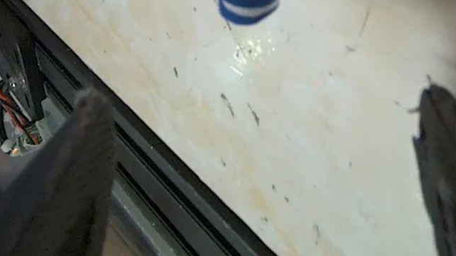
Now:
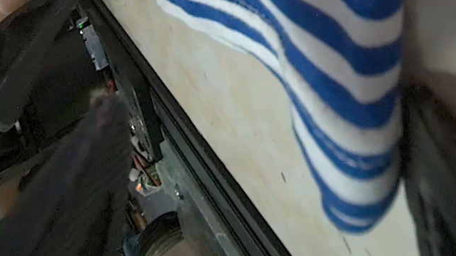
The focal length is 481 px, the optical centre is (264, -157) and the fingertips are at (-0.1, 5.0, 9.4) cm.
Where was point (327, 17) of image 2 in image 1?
out of view
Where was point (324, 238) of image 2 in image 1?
[209, 114]
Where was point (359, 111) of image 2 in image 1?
out of view
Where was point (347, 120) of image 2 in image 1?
out of view
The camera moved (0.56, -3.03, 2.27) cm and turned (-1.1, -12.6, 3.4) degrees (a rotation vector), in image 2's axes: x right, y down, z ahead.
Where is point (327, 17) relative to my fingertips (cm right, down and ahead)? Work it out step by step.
Match in image 1: out of view, so can't triangulate
Estimated depth ~ 9.1 cm
Right of the camera ~ 1.2 cm
Down from the camera ~ 3.1 cm
From the fingertips = (right, down, depth) - fingertips = (1.2, 3.1, 9.1) - (-0.1, 5.0, 9.4) = (1.3, -1.9, -0.3) cm
Would closing now pinch that exact spot? no
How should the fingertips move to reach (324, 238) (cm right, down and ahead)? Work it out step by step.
Match in image 1: (209, 114)
Lens distortion: small
Without the rotation = (209, 114) rotated by (1.1, 12.6, -3.4) degrees = (331, 102)
Parallax in y = 102 - 238 = -136 px
Pixels from centre = 102 - (-157) = 259 px
Depth = (focal length * move down - pixels from centre * move ahead) / parallax = (481 * (-3.03) - 259 * 2.27) / (-136) = (-1457.43 - 587.93) / (-136) = -2045.36 / (-136) = 15.0 cm
Right of the camera ~ 1.9 cm
Down from the camera ~ 11.6 cm
From the fingertips = (right, down, depth) - fingertips = (1.9, 11.6, 15.0) - (-0.1, 5.0, 9.4) = (2.0, 6.6, 5.6) cm
Would closing now pinch that exact spot? no
